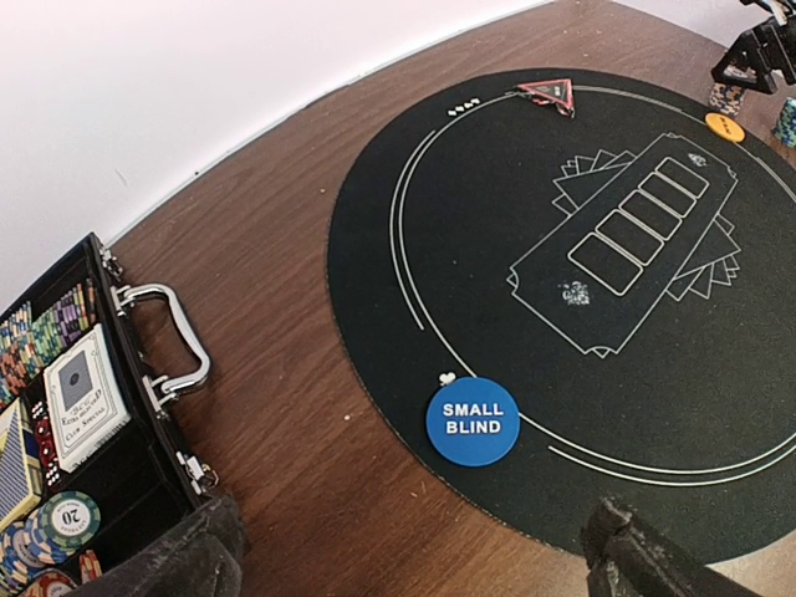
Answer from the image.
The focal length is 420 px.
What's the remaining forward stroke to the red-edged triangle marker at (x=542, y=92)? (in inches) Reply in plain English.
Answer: Projected onto the approach axis, the distance from the fingertips to the red-edged triangle marker at (x=542, y=92) comes to 14.1 inches.
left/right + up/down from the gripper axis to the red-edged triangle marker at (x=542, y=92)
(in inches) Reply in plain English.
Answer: The sideways and vertical offset from the gripper's axis to the red-edged triangle marker at (x=542, y=92) is 5.0 inches to the right and 5.3 inches up.
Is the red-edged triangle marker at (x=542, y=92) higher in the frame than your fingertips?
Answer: Yes.
